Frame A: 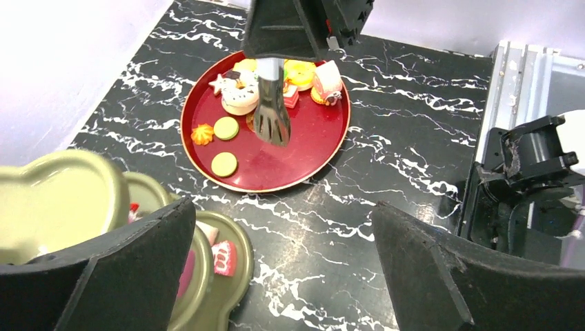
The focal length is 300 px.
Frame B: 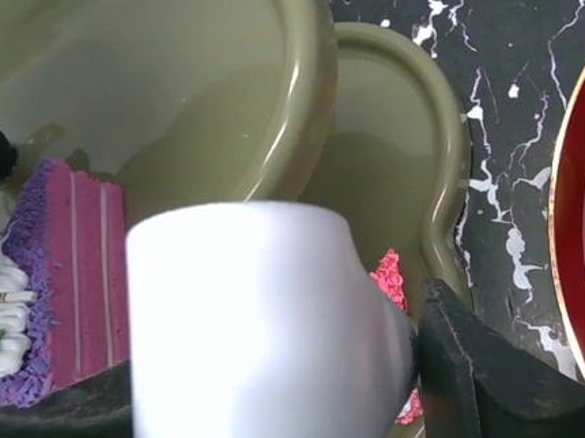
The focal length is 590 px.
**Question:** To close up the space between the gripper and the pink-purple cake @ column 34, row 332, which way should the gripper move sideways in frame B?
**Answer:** left

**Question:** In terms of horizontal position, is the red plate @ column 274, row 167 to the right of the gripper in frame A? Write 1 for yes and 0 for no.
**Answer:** 0

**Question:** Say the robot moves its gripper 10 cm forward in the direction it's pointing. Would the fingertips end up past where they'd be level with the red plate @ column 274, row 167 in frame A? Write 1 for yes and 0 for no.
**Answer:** 0

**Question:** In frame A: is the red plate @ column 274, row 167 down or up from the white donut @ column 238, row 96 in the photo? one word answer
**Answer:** down

